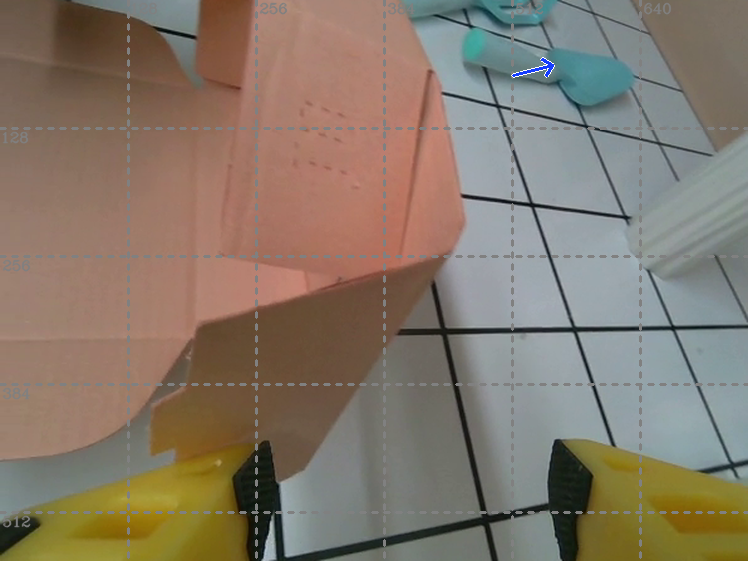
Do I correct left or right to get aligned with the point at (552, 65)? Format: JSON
{"estimate": "right"}

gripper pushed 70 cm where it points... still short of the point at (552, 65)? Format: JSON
{"estimate": false}

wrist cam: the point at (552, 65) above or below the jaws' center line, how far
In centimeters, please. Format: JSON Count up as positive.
{"up_cm": 5.3}

